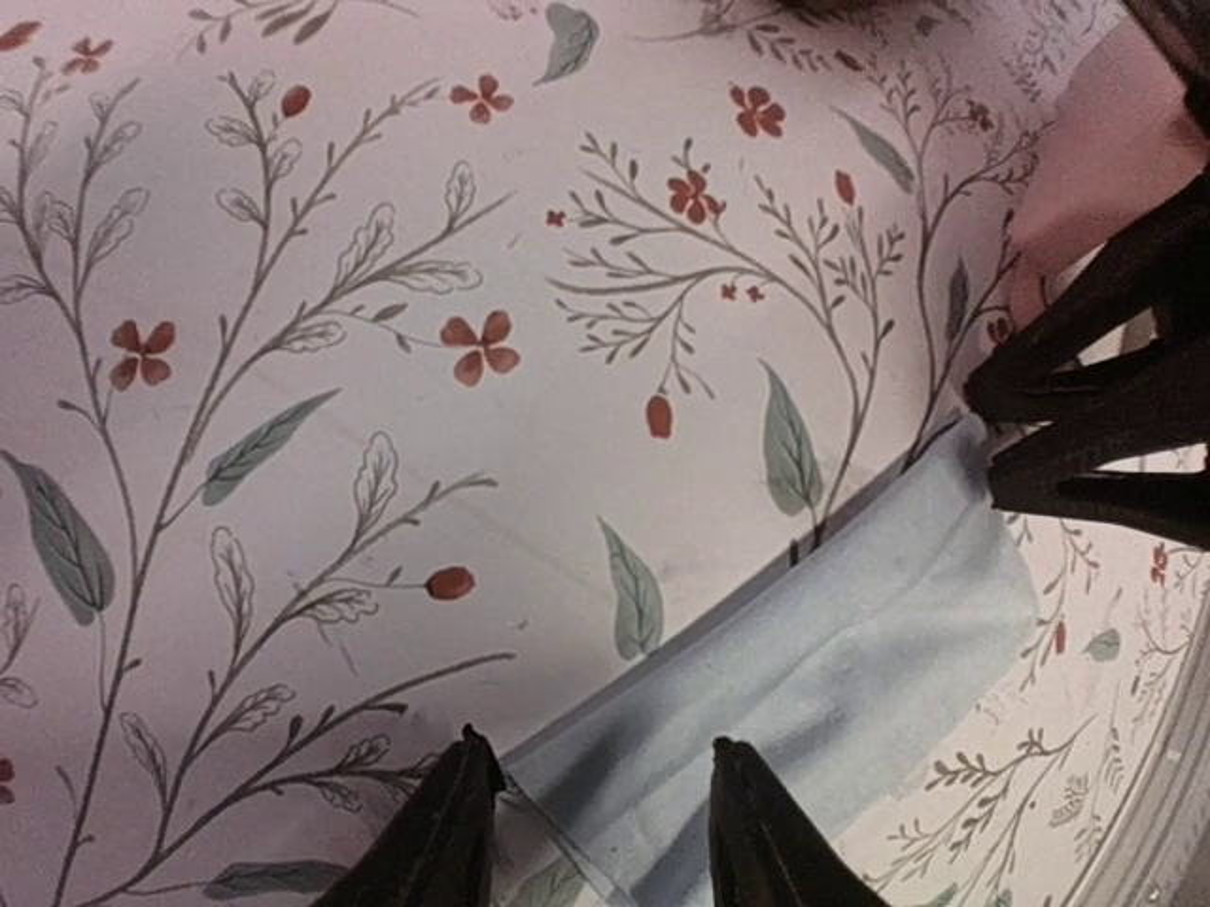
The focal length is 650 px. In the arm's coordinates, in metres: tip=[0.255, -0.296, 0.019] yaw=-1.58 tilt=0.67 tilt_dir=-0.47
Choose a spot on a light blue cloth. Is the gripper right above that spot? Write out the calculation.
Light blue cloth: at (846, 671)
Where the gripper would land: (572, 742)
Gap right in the image ≈ 0.060 m
Gap up in the image ≈ 0.008 m
Image right, in the arm's axes = (cos(yaw), sin(yaw)) = (cos(-1.58), sin(-1.58)) = (-0.009, -1.000)
Image up, in the arm's axes = (-sin(yaw), cos(yaw)) = (1.000, -0.009)
Move = gap right × image right + gap up × image up = 0.060 × (-0.009, -1.000) + 0.008 × (1.000, -0.009) = (0.007, -0.060) m
New position = tip + move = (0.255, -0.296) + (0.007, -0.060) = (0.262, -0.356) m
Length of the move = √(0.007² + (-0.060)²) = 0.060 m
Lined up (within 0.02 m)? 0.060 ≥ 0.02, so no
